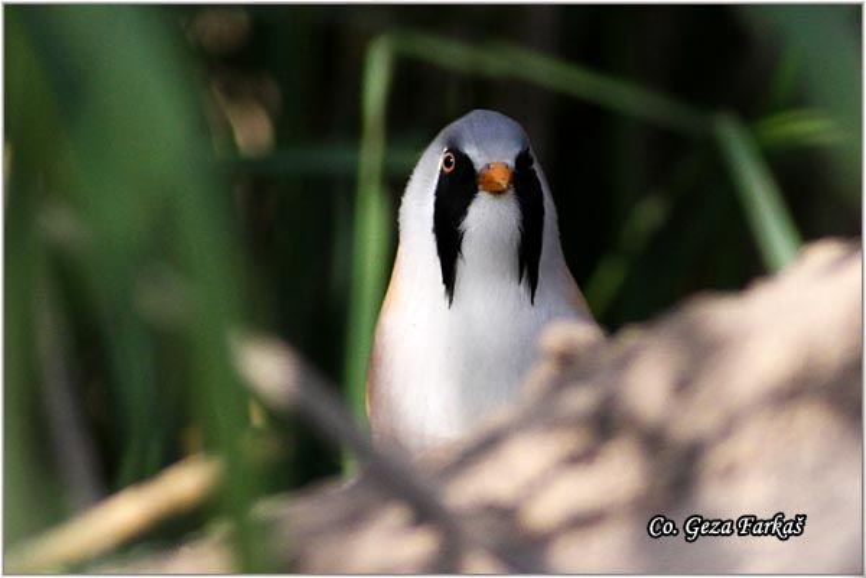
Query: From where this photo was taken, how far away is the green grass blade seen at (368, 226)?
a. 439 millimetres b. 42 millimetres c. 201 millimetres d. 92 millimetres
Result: a. 439 millimetres
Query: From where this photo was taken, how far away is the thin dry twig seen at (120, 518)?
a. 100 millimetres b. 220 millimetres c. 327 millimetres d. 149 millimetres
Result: c. 327 millimetres
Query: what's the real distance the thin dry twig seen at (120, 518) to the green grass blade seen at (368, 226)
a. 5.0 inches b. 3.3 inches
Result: a. 5.0 inches
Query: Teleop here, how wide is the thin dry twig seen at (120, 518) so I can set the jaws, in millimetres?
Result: 7 millimetres
